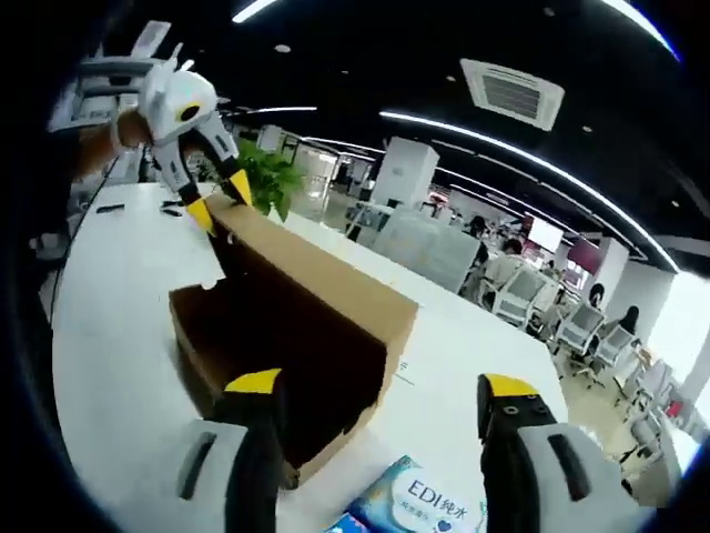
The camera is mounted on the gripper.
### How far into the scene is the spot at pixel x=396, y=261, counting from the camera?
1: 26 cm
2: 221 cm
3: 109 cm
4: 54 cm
3

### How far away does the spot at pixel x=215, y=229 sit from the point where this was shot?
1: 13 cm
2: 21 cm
2

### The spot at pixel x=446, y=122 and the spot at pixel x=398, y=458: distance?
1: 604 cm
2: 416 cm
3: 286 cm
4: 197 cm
2

